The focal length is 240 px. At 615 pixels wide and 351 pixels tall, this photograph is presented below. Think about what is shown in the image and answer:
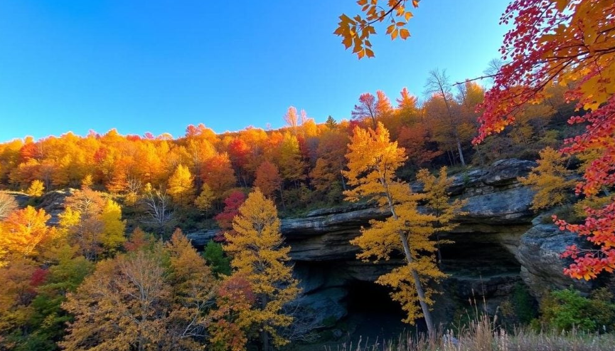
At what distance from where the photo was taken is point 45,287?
37.7 ft

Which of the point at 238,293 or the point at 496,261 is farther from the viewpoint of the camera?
the point at 496,261

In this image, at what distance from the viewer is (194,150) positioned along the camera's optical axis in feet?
115

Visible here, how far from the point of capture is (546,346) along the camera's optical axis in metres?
2.65

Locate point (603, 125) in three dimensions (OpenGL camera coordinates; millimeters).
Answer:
(2567, 438, -2094)

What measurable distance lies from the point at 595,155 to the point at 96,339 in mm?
20618

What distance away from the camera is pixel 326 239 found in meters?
18.5

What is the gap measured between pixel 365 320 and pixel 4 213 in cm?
3060

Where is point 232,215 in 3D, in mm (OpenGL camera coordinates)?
(-6520, -3472, -21318)

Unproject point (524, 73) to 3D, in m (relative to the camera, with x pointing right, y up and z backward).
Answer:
(1.85, 0.87, -2.06)

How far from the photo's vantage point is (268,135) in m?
44.2

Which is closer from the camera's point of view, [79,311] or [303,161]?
[79,311]

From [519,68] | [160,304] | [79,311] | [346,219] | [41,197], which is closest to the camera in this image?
[519,68]

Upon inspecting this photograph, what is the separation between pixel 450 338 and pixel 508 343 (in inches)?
23.6

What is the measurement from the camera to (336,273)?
821 inches

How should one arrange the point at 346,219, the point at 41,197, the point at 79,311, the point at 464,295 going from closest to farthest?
the point at 79,311
the point at 464,295
the point at 346,219
the point at 41,197

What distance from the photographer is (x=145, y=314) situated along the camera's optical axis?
9391 millimetres

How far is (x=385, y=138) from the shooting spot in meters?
11.3

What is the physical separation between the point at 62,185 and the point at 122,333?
1386 inches

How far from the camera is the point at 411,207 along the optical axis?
11216mm

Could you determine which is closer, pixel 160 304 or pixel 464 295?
pixel 160 304

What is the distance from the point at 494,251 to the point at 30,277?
83.3 ft

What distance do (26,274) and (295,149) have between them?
2117 cm
